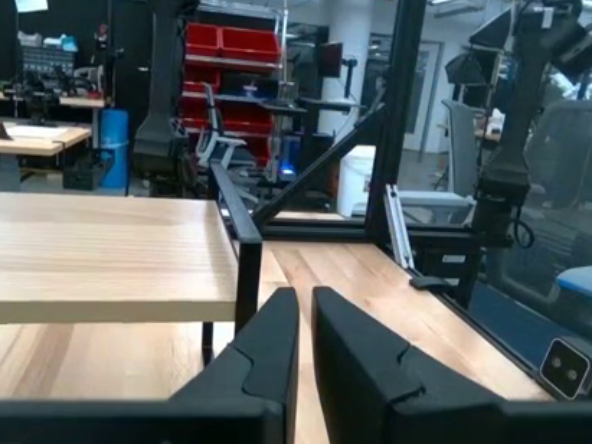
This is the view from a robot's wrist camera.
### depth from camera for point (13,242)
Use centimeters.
26.7 cm, roughly.

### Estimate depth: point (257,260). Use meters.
Close to 0.223 m.

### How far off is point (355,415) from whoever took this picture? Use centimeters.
I'd estimate 7.4 cm.

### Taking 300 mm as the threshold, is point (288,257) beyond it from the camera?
yes

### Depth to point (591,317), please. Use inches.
Point (591,317) sits about 50.5 in away.

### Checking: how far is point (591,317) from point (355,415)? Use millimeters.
Around 1453 mm, point to point.

